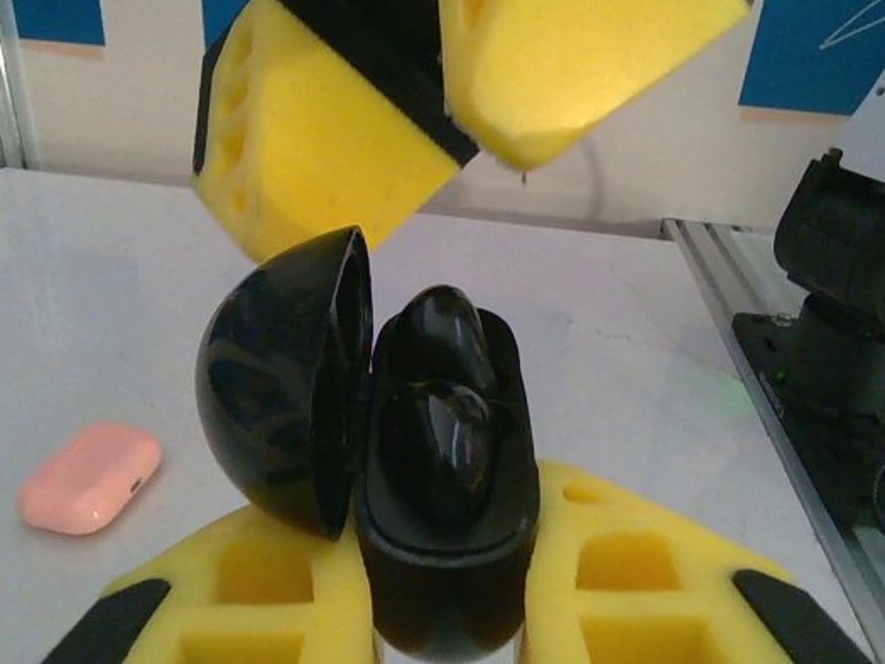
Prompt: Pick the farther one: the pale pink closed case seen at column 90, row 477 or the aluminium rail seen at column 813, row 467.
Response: The aluminium rail.

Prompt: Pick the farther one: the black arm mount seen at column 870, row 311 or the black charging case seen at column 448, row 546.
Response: The black arm mount.

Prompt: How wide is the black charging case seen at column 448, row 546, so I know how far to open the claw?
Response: 4.3 cm.

